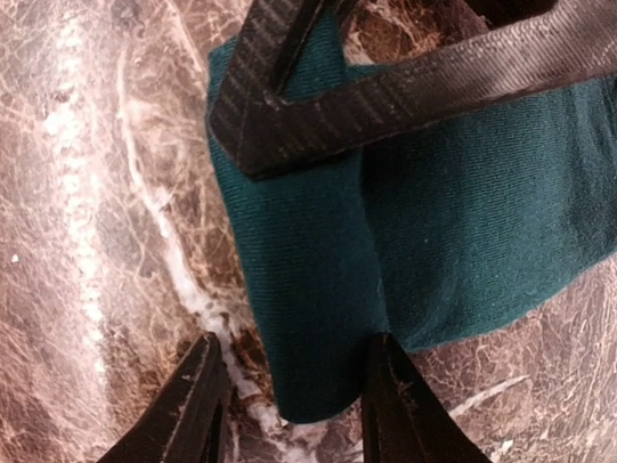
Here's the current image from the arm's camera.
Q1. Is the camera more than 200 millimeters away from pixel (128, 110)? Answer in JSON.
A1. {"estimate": false}

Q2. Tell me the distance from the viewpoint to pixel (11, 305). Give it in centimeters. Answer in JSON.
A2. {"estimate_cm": 7.7}

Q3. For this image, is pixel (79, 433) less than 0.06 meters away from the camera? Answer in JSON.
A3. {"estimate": false}

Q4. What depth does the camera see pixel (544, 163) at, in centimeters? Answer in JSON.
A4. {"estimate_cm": 11.2}

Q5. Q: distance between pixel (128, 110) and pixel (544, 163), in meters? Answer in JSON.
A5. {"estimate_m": 0.124}

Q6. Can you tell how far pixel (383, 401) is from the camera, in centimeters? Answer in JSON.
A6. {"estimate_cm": 6.5}

